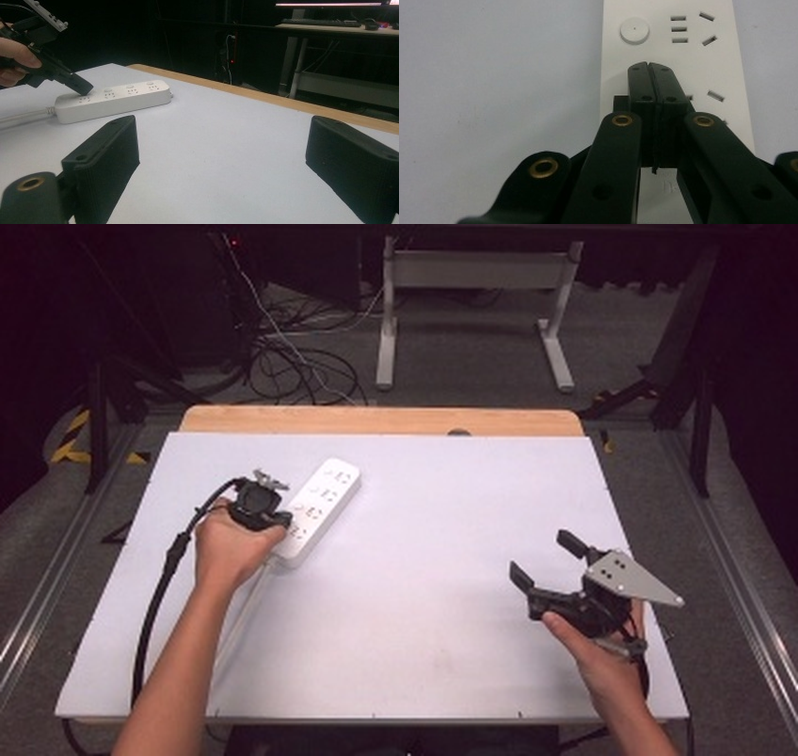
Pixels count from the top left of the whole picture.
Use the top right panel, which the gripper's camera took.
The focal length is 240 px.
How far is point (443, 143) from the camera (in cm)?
14.5
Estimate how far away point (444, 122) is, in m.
0.149
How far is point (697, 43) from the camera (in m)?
0.121
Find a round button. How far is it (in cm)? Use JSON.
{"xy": [636, 30], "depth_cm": 12.4}
